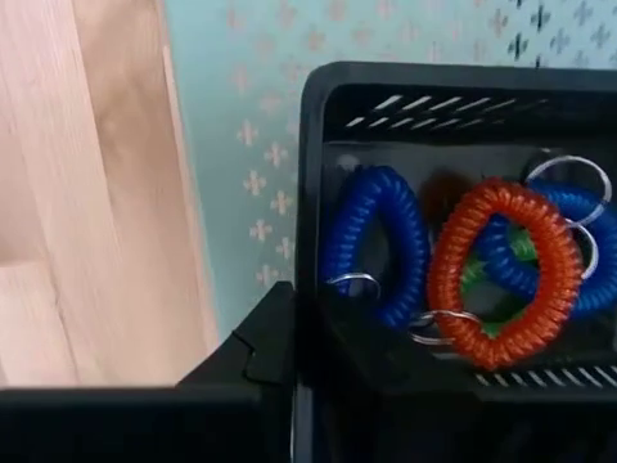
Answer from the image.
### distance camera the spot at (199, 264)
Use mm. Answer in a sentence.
The z-distance from the camera to the spot at (199, 264) is 289 mm.

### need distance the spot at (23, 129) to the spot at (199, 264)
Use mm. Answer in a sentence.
The 3D distance between the spot at (23, 129) and the spot at (199, 264) comes to 139 mm.

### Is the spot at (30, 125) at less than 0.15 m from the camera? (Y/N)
N

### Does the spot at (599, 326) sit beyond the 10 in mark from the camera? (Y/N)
N

